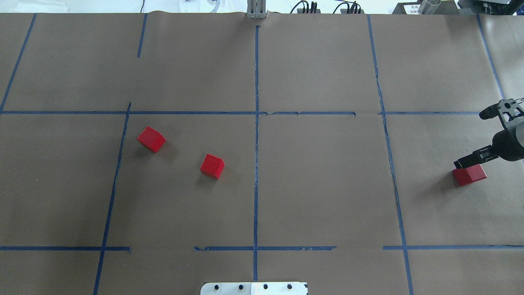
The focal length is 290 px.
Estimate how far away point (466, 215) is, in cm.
79.1
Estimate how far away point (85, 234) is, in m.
0.763
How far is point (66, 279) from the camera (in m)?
0.726
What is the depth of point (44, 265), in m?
0.736
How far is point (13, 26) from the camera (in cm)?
101.6
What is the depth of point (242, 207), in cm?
79.3
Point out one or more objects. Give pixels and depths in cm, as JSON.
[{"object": "aluminium frame post", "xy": [256, 9], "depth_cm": 99.1}]
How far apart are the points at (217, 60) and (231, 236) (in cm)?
57.5
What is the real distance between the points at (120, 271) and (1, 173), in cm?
46.1
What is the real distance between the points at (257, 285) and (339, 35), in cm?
84.5
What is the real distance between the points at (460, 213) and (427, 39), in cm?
60.4
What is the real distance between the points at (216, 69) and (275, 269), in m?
0.642
